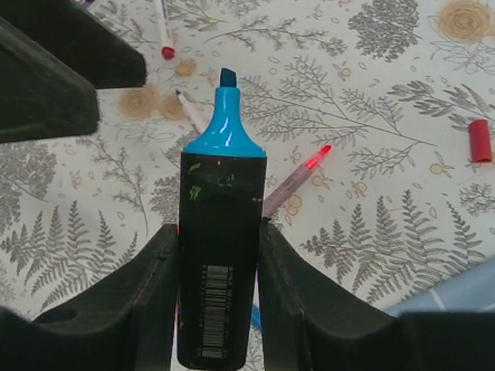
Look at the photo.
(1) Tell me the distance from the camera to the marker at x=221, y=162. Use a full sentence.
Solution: The image puts the marker at x=221, y=162 at a depth of 0.134 m.
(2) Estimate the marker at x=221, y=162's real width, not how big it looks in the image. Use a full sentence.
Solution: Side to side, the width of the marker at x=221, y=162 is about 0.025 m.
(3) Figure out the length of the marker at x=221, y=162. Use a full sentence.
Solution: The length of the marker at x=221, y=162 is about 0.100 m.
